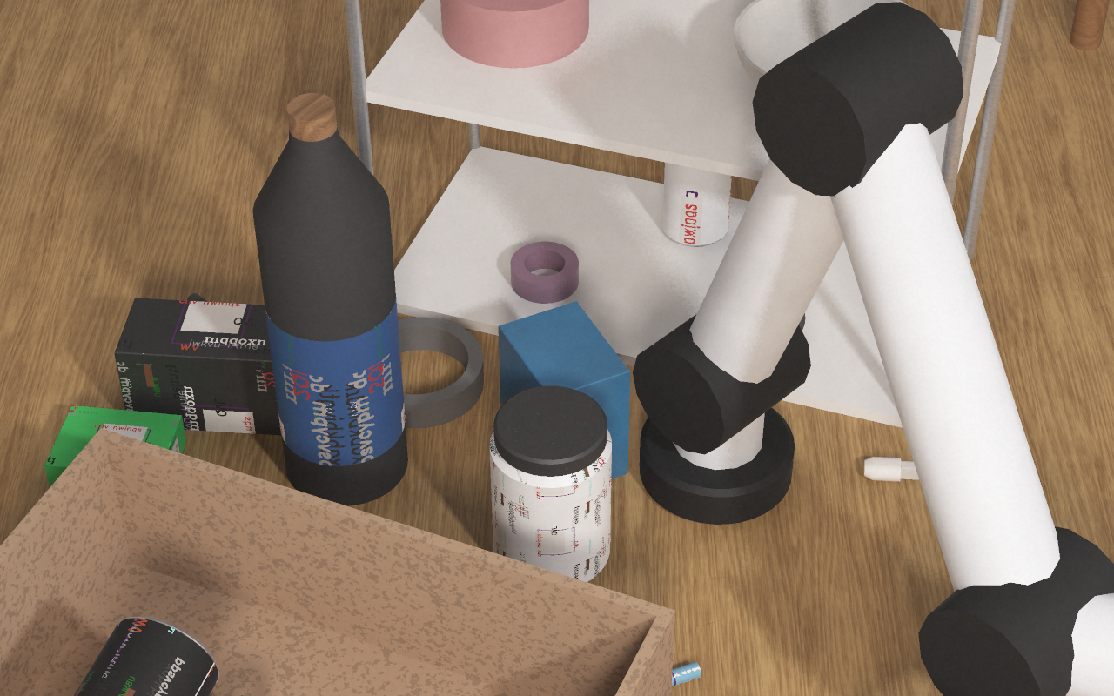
**Question:** Along the viewing direction, how far away is pixel (810, 471)?
A. 3.1 meters
B. 1.5 meters
**Answer:** B

**Question:** For the log: distance between the jar near (552, 481) and the bottle near (332, 312)?
A. 0.1 meters
B. 0.5 meters
C. 0.3 meters
D. 0.2 meters
**Answer:** D

**Question:** How far are pixel (257, 490) and the plug near (889, 469) from each other?
A. 0.3 meters
B. 0.7 meters
C. 0.5 meters
**Answer:** C

